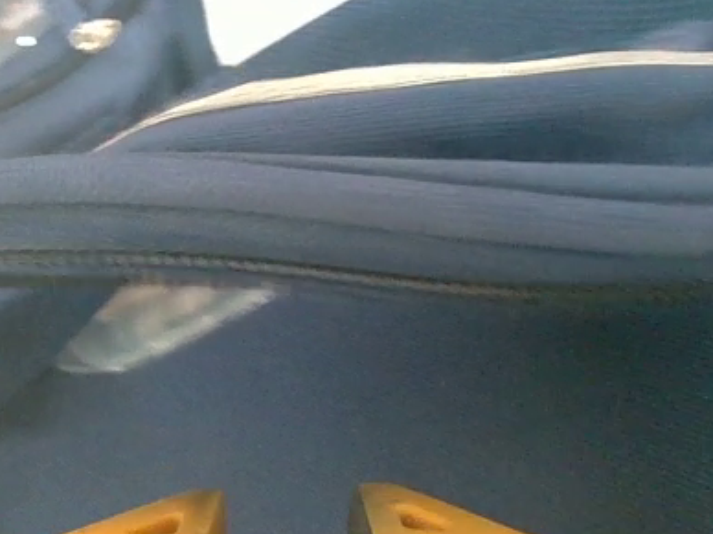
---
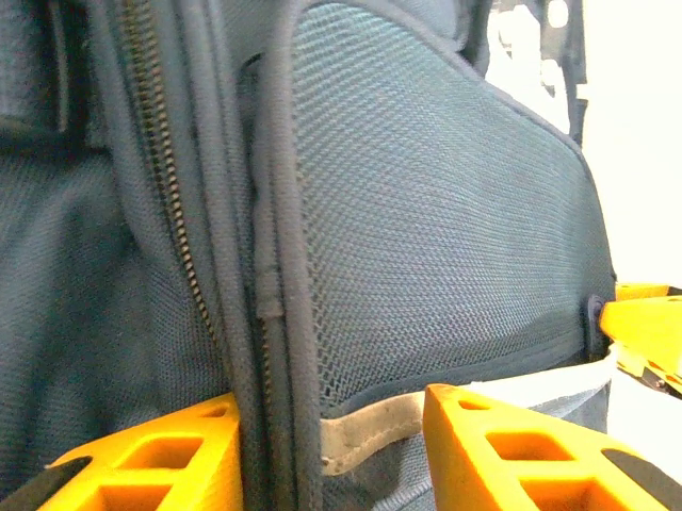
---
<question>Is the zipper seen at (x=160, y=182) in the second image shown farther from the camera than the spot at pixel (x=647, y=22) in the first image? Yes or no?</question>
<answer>no</answer>
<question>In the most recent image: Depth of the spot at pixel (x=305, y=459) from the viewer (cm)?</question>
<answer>7.0 cm</answer>
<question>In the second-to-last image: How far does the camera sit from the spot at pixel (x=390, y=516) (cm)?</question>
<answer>8.2 cm</answer>
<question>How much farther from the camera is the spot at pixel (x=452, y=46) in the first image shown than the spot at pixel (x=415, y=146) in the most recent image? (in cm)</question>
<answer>6.9 cm</answer>
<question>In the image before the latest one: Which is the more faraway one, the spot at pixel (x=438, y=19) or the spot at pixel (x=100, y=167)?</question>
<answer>the spot at pixel (x=438, y=19)</answer>
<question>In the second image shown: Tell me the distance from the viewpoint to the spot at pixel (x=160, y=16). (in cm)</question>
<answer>7.5 cm</answer>
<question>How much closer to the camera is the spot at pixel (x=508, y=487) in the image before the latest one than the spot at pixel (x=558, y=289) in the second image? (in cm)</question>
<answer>2.3 cm</answer>
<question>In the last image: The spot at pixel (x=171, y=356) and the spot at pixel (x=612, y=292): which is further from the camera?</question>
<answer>the spot at pixel (x=612, y=292)</answer>
